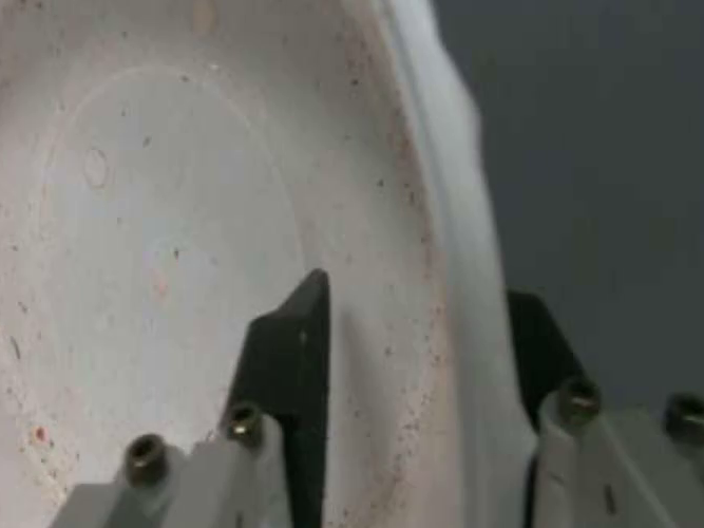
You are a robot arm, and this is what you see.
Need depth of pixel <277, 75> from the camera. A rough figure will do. I'd estimate 15 cm.
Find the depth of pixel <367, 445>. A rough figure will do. The depth is 16 cm.
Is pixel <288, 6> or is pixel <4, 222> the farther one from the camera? Pixel <4, 222>, I'd say.
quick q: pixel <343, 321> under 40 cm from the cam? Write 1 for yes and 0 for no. 1
